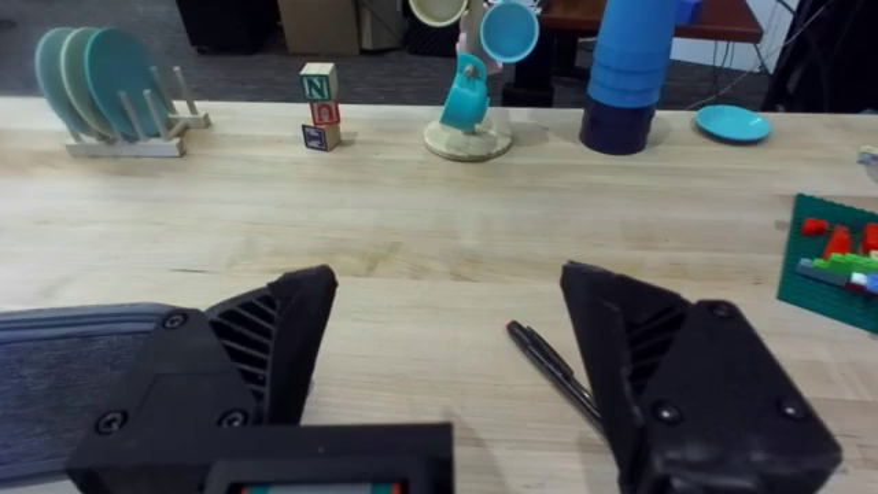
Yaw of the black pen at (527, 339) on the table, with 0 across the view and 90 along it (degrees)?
~58°
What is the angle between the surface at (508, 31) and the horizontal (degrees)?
~86°
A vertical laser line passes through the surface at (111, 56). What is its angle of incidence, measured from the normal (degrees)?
~77°
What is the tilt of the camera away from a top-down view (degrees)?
~49°
